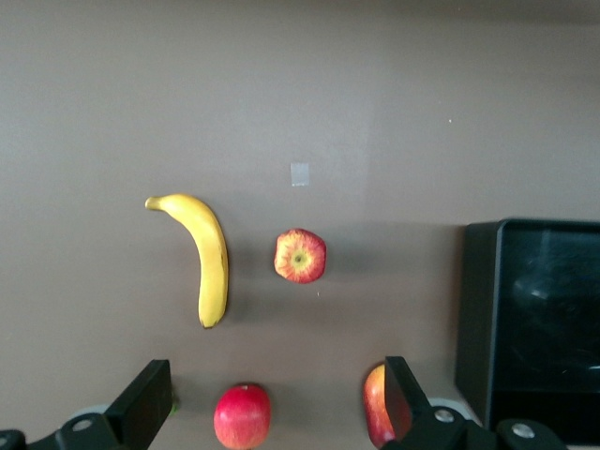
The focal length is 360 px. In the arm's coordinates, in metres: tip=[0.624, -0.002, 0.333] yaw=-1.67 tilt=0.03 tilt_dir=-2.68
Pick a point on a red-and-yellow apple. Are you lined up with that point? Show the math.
Red-and-yellow apple: at (380, 428)
Where the gripper would land: (290, 253)
Offset right in the picture ≈ 0.111 m
Offset up in the picture ≈ -0.240 m
Picture right, in the arm's axes = (cos(yaw), sin(yaw)) = (cos(-1.67), sin(-1.67)) = (-0.099, -0.995)
Picture up, in the arm's axes = (-sin(yaw), cos(yaw)) = (0.995, -0.099)
Move = offset right × picture right + offset up × picture up = 0.111 × (-0.099, -0.995) + (-0.240) × (0.995, -0.099) = (-0.250, -0.087) m
Goal = tip + move = (0.624, -0.002) + (-0.250, -0.087) = (0.374, -0.089) m
Length of the move = √((-0.250)² + (-0.087)²) = 0.265 m
Lined up (within 0.02 m)? 0.265 ≥ 0.02, so no
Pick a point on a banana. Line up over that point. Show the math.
Banana: at (190, 211)
Where the gripper would land: (290, 253)
Offset right in the picture ≈ -0.128 m
Offset up in the picture ≈ 0.053 m
Picture right, in the arm's axes = (cos(yaw), sin(yaw)) = (cos(-1.67), sin(-1.67)) = (-0.099, -0.995)
Picture up, in the arm's axes = (-sin(yaw), cos(yaw)) = (0.995, -0.099)
Move = offset right × picture right + offset up × picture up = -0.128 × (-0.099, -0.995) + 0.053 × (0.995, -0.099) = (0.065, 0.122) m
Goal = tip + move = (0.624, -0.002) + (0.065, 0.122) = (0.689, 0.120) m
Length of the move = √(0.065² + 0.122²) = 0.138 m
Lined up to begin with (within 0.02 m)? 0.138 ≥ 0.02, so no
